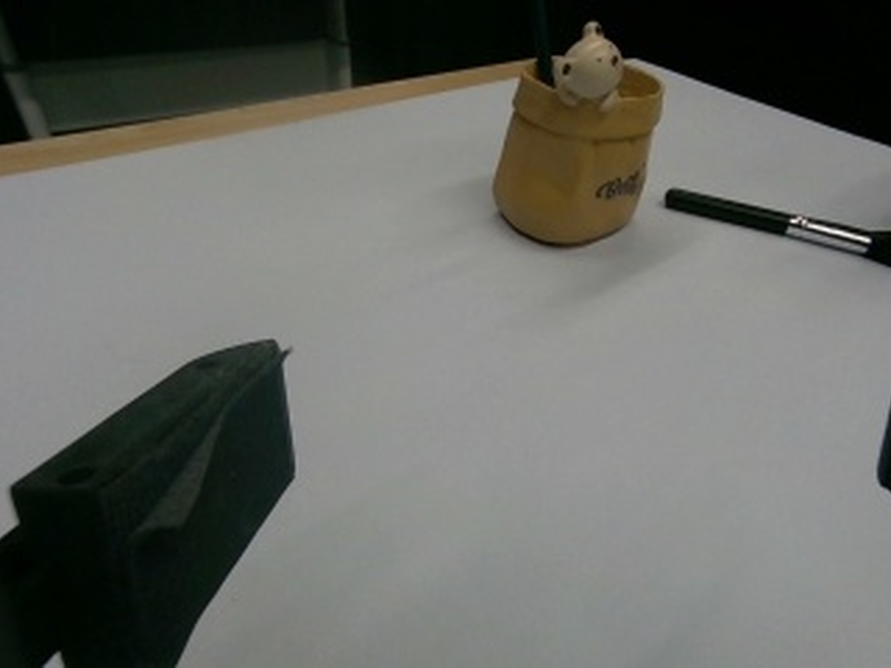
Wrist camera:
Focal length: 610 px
Prompt: I'm about to grab the pot. How wide is it?
Response: 0.070 meters.

Prompt: Actual length of the pot, please.
Response: 0.099 meters.

Prompt: The brush is how far from the camera?
Response: 0.354 meters.

